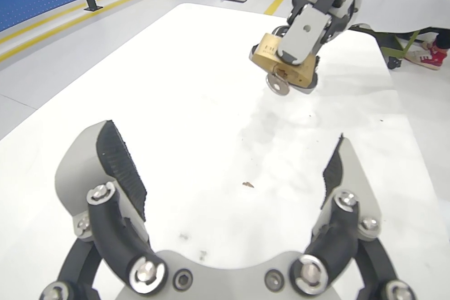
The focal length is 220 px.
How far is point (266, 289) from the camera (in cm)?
5.5
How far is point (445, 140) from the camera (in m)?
1.256
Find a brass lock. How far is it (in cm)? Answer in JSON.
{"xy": [297, 76], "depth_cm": 15.1}
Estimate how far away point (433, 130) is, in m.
1.312
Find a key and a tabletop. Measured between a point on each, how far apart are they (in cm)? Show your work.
Key: pixel (277, 86), depth ≈ 15.3 cm
Tabletop: pixel (186, 122), depth ≈ 33.0 cm
Gap in the image plane ≈ 10.5 cm
Depth gap = 33.0 - 15.3 = 17.7 cm
Distance = √(gap in the image plane² + depth gap²) = √(10.5² + 17.7²) = 20.6 cm
